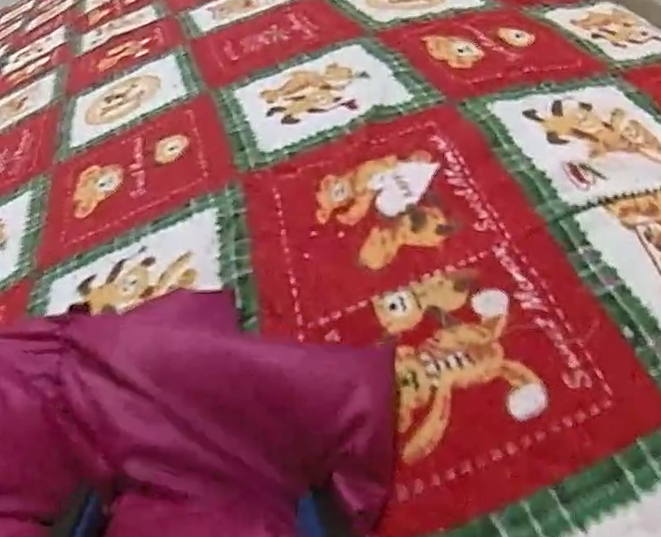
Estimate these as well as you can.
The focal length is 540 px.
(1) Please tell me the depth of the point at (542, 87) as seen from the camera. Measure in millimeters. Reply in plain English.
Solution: In camera coordinates, the point at (542, 87) has a depth of 223 millimeters.
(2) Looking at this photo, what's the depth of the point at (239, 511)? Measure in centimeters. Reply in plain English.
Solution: From the viewpoint of this photo, the point at (239, 511) is 10 centimeters away.
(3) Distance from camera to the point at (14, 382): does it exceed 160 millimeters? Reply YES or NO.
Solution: NO
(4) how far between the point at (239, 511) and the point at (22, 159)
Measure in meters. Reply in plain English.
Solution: The point at (22, 159) lies at a distance from the point at (239, 511) of about 0.28 meters.
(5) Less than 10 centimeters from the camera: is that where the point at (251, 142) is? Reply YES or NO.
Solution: NO
